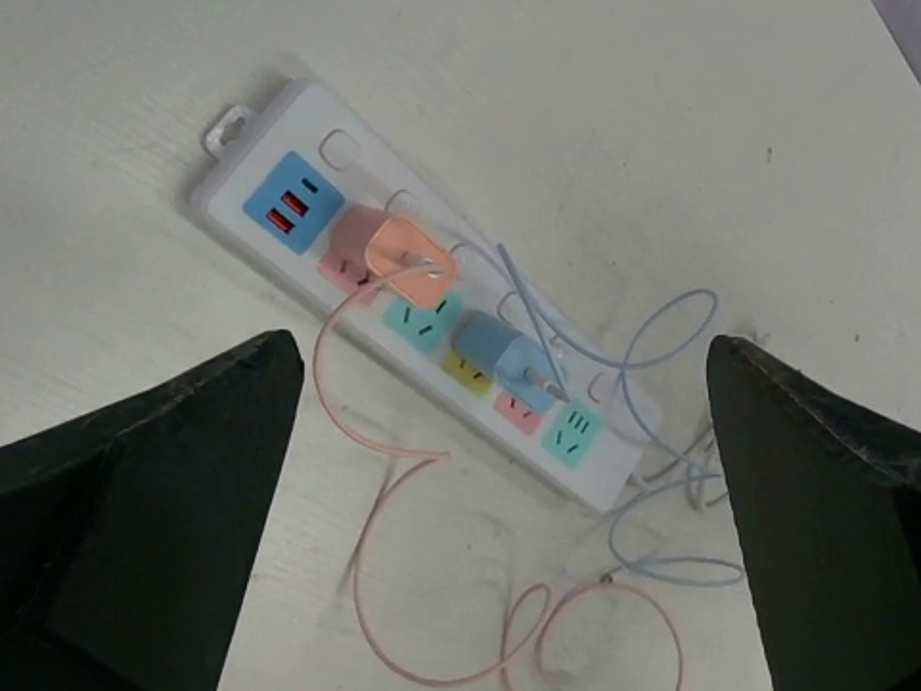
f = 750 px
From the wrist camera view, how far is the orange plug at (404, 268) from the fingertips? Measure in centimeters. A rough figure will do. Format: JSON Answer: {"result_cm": 17}
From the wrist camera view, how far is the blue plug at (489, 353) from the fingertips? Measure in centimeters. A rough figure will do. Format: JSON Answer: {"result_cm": 21}
